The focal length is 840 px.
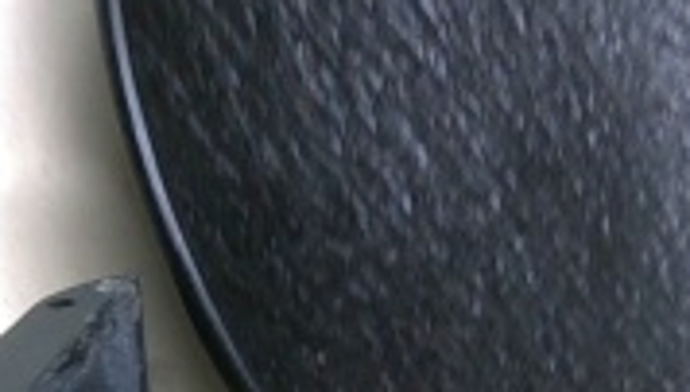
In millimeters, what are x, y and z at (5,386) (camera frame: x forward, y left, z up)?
(67, 27, -15)

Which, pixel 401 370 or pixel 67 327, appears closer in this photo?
pixel 67 327

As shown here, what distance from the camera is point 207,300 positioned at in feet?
0.338

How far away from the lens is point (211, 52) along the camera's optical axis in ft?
0.418

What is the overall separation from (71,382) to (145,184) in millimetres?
38

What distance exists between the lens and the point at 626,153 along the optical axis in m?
0.217

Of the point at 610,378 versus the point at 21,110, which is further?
the point at 610,378

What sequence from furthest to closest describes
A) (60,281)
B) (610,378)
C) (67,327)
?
(610,378)
(60,281)
(67,327)

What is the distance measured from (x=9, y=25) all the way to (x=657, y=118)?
17.2cm

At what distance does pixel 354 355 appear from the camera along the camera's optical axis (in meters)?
0.128

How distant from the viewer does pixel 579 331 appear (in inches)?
7.00

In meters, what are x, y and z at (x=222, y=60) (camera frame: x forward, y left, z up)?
(0.129, 0.018, 0.020)

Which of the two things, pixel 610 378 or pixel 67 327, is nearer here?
pixel 67 327

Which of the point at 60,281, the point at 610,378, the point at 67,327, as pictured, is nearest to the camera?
the point at 67,327

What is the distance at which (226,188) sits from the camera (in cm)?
12.0

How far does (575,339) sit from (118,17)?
0.379 feet

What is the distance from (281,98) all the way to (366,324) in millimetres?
38

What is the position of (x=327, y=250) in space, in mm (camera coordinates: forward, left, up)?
(133, 3, -9)

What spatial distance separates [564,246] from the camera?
7.29 inches

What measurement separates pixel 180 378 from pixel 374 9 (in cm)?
8.0

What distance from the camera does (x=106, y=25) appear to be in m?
0.108

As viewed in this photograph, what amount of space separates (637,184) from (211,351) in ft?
0.491

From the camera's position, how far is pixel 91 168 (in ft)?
0.411
